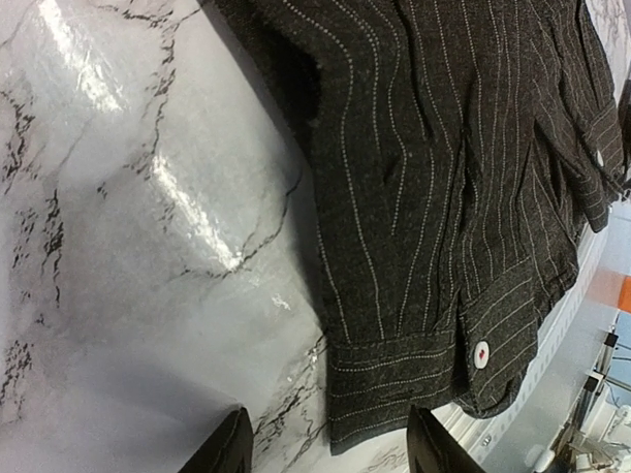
[request] Which of pixel x=534, y=49 and pixel x=358, y=132 is at the front, depth-wise? Reply in plain English.
[reply] Pixel x=358, y=132, by the look of it.
[request] So how far away from us is the buttoned cuff at x=403, y=389 in this picture, in centimetres? Reply in plain English.
[reply] Close to 11.2cm.
[request] depth from camera for pixel x=319, y=108
[centimetres] Reply in plain English.
[reply] It's about 7.4cm away.
[request] What's the depth to pixel x=252, y=194, in centimetres? Reply in plain English.
[reply] Around 8.2cm.
[request] the depth at pixel x=256, y=170, in centimetres? Reply in plain English.
[reply] I'd estimate 8.2cm.
[request] For this image, is pixel x=287, y=60 less than 10cm away from the camera?
[reply] Yes
[request] Compute the norm of the vector from the buttoned cuff at x=403, y=389 to pixel x=534, y=49. [centimetres] Reply in plain English.
[reply] It comes to 14.8cm.
[request] Looking at this photo, what's the depth of pixel x=201, y=57, in centimetres? Reply in plain English.
[reply] Its depth is about 6.9cm.
